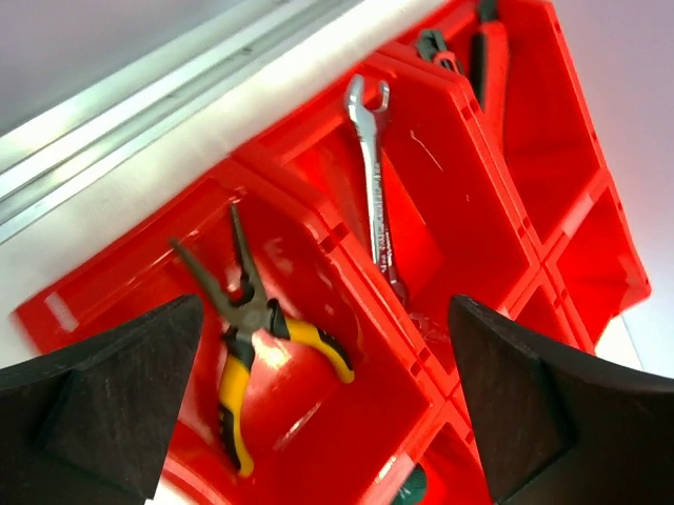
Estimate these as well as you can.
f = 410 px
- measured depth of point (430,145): 27cm
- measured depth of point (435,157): 27cm
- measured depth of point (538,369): 8cm
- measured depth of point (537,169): 36cm
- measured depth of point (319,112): 23cm
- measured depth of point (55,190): 20cm
